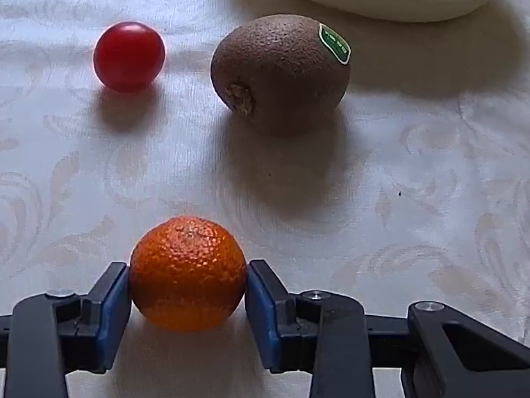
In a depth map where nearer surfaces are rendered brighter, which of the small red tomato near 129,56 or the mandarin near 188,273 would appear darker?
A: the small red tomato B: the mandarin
A: the small red tomato
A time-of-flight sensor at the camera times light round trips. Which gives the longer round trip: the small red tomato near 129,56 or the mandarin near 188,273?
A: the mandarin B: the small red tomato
B: the small red tomato
